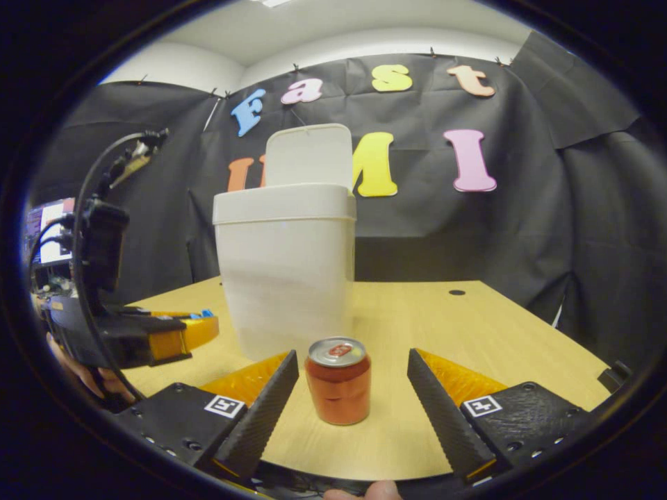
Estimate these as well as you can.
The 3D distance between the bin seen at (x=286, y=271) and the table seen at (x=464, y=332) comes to 358 millimetres.
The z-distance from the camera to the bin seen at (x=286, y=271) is 273 millimetres.
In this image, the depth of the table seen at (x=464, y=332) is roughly 350 millimetres.
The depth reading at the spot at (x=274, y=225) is 270 millimetres.
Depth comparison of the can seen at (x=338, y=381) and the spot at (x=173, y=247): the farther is the spot at (x=173, y=247).
